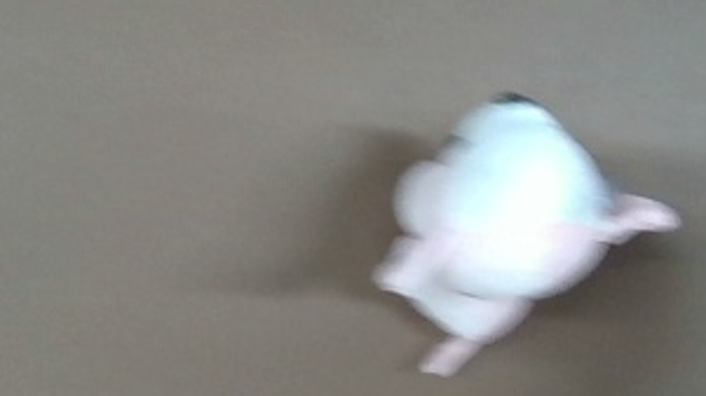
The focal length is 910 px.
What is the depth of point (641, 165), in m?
0.657
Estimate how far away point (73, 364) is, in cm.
61.8
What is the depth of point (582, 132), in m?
0.651
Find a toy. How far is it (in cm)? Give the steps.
Location: (512, 214)
Edges: (450, 142), (551, 294)
Size in the image = sqrt((551 - 450)^2 + (294 - 142)^2) = 182 px
Real size ≈ 10.2 cm
Distance = focal length * real size / size in the image = 910 * 10.2 / 182 = 51.0 cm
